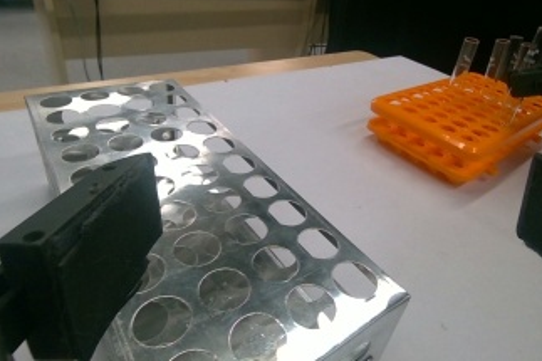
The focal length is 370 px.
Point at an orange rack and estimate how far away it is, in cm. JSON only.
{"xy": [455, 125], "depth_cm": 37.1}
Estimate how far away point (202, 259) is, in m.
0.15
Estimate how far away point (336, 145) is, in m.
0.39
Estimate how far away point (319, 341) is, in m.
0.12
